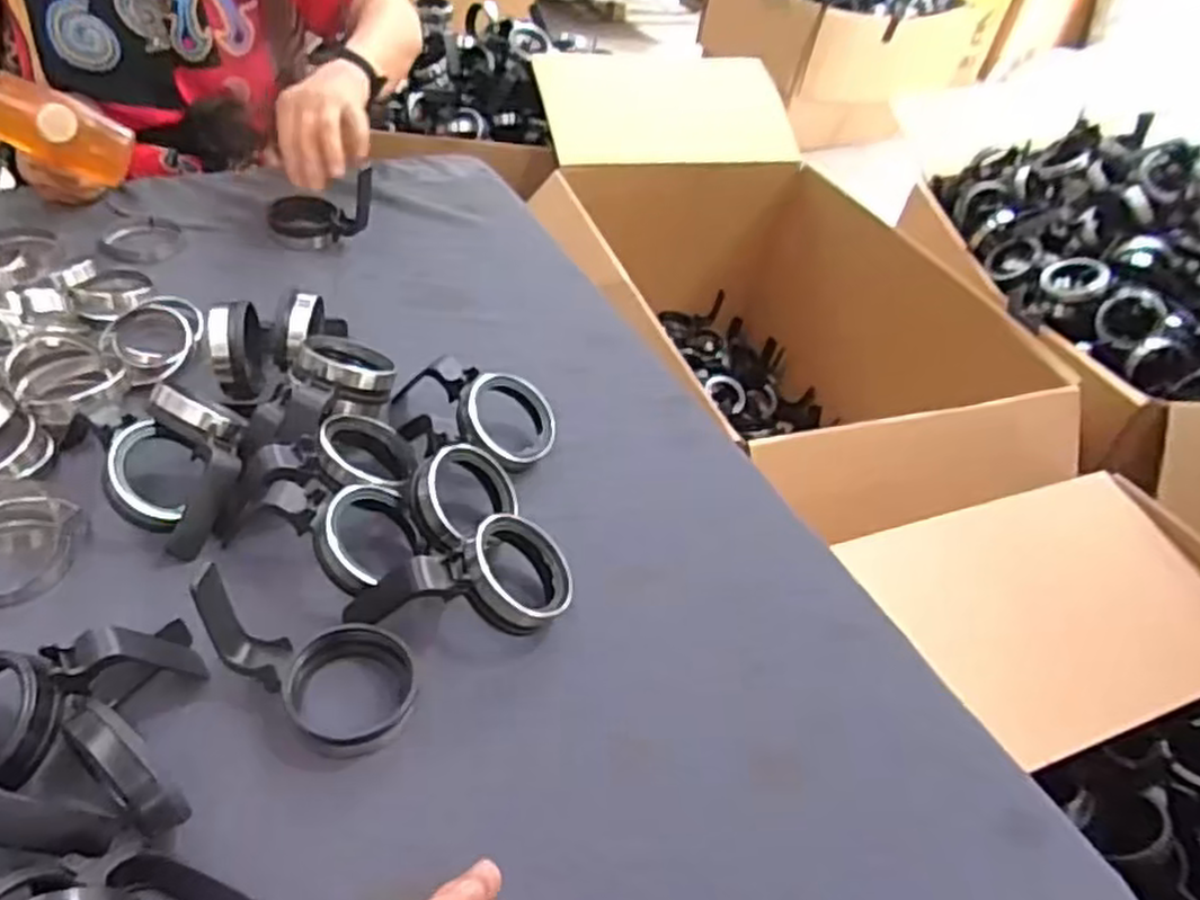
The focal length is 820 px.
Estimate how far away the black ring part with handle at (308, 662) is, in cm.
45.3
